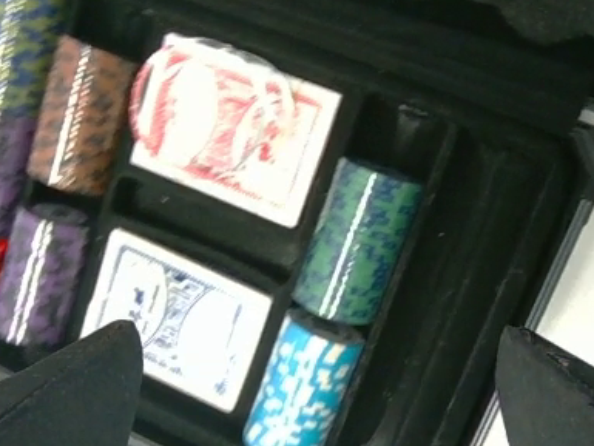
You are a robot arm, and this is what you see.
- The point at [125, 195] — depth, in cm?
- 35 cm
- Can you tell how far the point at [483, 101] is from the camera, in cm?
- 26 cm
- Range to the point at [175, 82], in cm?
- 32 cm
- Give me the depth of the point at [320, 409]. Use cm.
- 31 cm
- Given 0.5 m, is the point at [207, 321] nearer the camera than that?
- yes
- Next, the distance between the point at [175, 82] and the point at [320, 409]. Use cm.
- 17 cm
